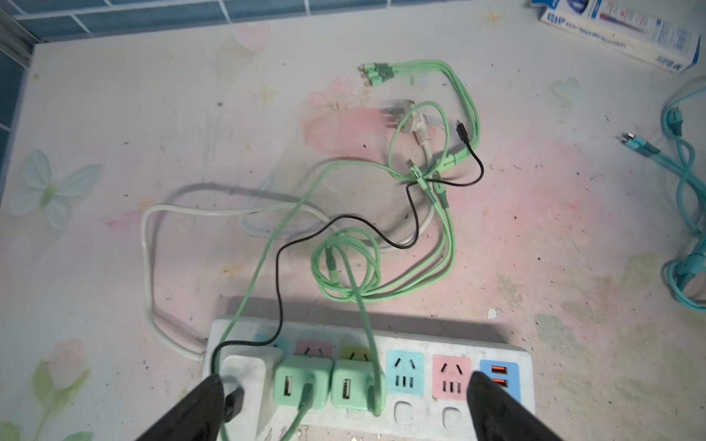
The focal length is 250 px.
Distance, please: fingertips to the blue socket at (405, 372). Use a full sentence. The straight-line distance between the gripper tips and the blue socket at (405, 372) is 15.4cm.
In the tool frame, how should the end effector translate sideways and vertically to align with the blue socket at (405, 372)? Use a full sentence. The in-plane displacement from the gripper axis to the blue socket at (405, 372) amounts to 5.8cm to the right and 11.2cm down.
